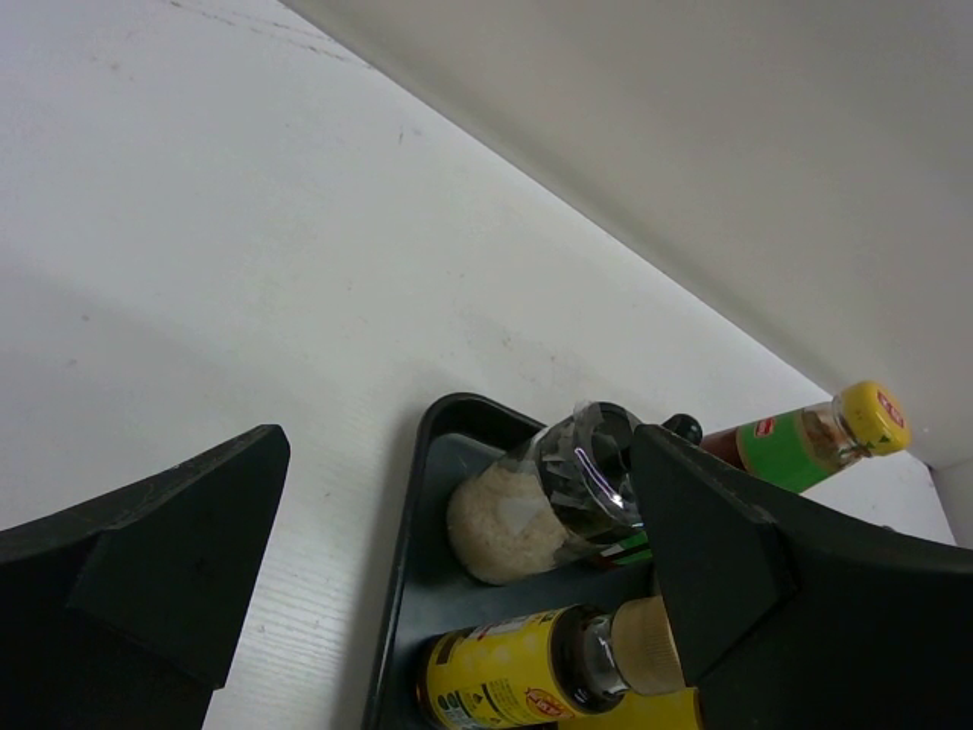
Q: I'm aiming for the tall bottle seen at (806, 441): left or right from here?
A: Right
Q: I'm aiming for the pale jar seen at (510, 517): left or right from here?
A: Right
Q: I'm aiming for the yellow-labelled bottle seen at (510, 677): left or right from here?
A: Right
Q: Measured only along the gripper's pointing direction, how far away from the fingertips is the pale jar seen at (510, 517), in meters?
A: 0.044 meters
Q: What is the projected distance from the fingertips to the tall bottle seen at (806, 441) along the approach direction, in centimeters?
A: 6.4 centimeters
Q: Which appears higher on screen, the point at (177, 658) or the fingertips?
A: The fingertips
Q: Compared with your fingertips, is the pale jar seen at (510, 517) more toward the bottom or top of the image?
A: Bottom
